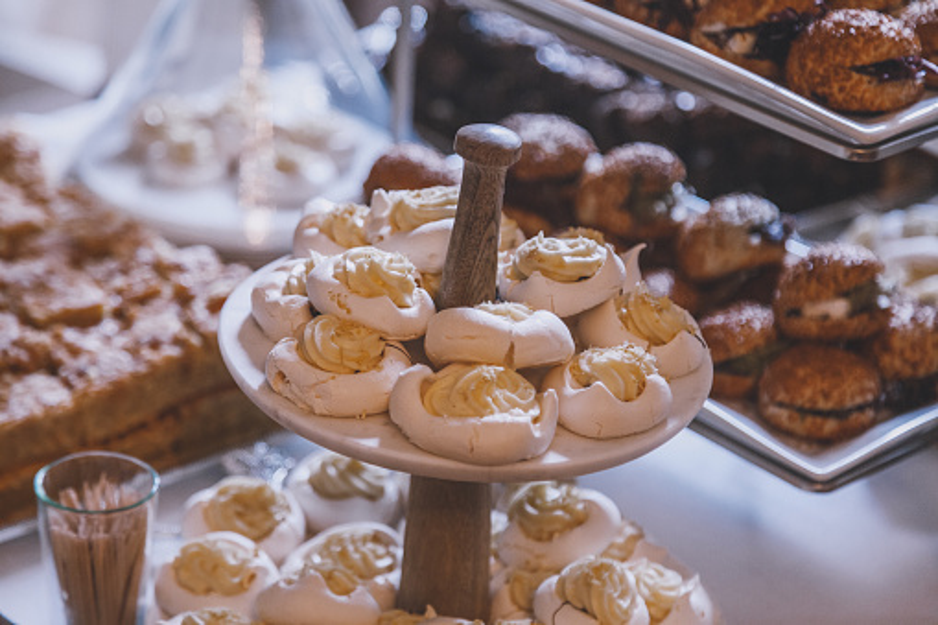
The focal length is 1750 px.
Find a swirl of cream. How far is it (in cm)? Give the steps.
Pixel: (480, 391)
Edges: (424, 391), (537, 393)
Size in the image = sqrt((537 - 424)**2 + (393 - 391)**2) = 113 px
Real size ~ 4.8 cm
Depth = focal length * real size / size in the image = 1750 * 4.8 / 113 = 74.3 cm
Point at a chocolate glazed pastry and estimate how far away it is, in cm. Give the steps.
Pixel: (857, 63)
Edges: (789, 58), (926, 69)
Size in the image = sqrt((926 - 789)**2 + (69 - 58)**2) = 137 px
Real size ~ 6.7 cm
Depth = focal length * real size / size in the image = 1750 * 6.7 / 137 = 85.6 cm
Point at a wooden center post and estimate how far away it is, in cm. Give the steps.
Pixel: (443, 500)
Edges: (443, 614), (487, 124)
Size in the image = sqrt((487 - 443)**2 + (614 - 124)**2) = 492 px
Real size ~ 23.3 cm
Depth = focal length * real size / size in the image = 1750 * 23.3 / 492 = 82.9 cm
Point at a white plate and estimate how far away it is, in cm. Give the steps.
Pixel: (413, 458)
Edges: (236, 380), (668, 439)
Size in the image = sqrt((668 - 236)**2 + (439 - 380)**2) = 436 px
Real size ~ 18.5 cm
Depth = focal length * real size / size in the image = 1750 * 18.5 / 436 = 74.3 cm
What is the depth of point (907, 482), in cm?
107.7
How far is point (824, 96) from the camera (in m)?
0.85
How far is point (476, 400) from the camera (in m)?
0.74
